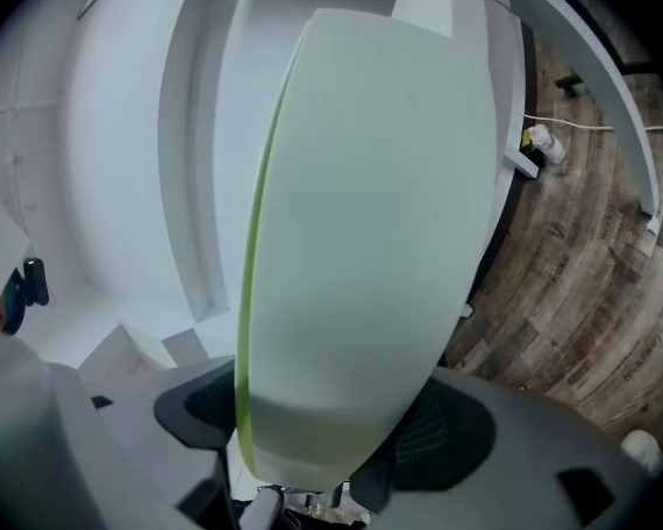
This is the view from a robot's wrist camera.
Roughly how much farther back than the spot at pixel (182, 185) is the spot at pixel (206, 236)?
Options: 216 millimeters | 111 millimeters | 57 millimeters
216 millimeters
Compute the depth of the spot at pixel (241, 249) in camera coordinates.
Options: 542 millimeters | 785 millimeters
785 millimeters
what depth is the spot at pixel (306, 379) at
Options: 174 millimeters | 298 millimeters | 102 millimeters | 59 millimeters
59 millimeters
